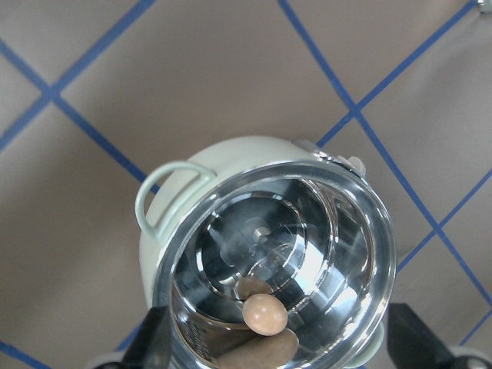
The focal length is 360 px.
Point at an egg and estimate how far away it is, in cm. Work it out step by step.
Position in the image: (264, 313)
Edge pixels: (243, 314), (287, 314)
Size in the image = 287 - 243 = 44 px
True size ~ 4.7 cm
Distance = focal length * true size / size in the image = 360 * 4.7 / 44 = 38.5 cm
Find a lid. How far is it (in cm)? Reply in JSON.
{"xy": [294, 231], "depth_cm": 42.7}
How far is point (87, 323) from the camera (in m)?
0.411
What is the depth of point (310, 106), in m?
0.464
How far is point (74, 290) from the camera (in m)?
0.402
